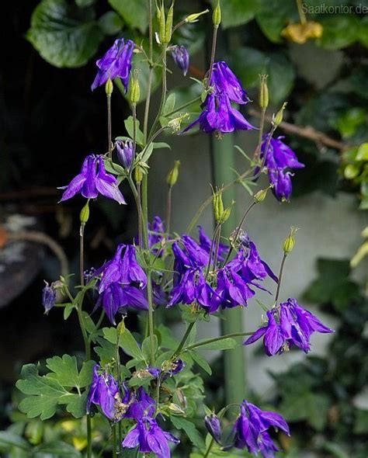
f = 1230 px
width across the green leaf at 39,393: 0.04 metres
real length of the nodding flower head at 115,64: 0.04 metres
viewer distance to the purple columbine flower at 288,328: 0.78 metres
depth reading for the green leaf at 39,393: 0.84 metres
